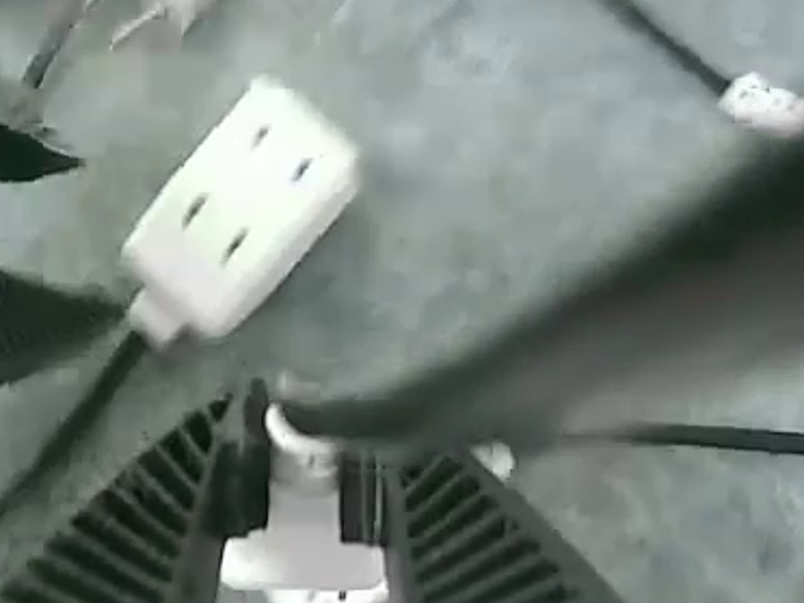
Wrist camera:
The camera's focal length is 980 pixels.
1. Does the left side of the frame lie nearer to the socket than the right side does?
yes
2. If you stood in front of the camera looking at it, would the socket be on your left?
no
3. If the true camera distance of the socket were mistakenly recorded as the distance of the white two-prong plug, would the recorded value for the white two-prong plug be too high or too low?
too high
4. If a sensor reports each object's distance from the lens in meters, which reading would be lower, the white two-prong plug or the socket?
the white two-prong plug
